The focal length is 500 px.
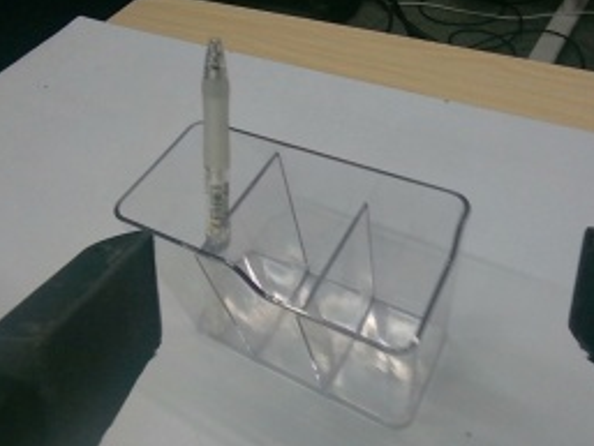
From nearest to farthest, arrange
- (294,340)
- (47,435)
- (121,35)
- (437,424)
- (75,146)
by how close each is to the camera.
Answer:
1. (47,435)
2. (294,340)
3. (437,424)
4. (75,146)
5. (121,35)

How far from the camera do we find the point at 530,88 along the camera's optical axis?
397 mm

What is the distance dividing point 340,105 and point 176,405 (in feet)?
0.806

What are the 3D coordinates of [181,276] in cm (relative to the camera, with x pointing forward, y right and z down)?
(21.8, -4.9, 2.3)

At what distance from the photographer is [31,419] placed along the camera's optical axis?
63 millimetres

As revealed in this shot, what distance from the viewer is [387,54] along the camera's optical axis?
1.499 ft

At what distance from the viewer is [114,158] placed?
39.0cm

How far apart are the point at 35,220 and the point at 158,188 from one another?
192 millimetres

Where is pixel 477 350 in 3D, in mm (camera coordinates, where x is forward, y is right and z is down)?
(250, 91, 64)

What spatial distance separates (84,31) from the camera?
1.697 ft

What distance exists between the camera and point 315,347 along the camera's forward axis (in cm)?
20.1

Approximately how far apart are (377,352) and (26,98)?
1.377 ft

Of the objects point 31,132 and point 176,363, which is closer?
point 176,363

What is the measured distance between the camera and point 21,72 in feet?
1.597

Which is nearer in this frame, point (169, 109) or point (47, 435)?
point (47, 435)

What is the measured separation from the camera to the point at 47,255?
1.110 ft

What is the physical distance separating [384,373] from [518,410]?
78mm
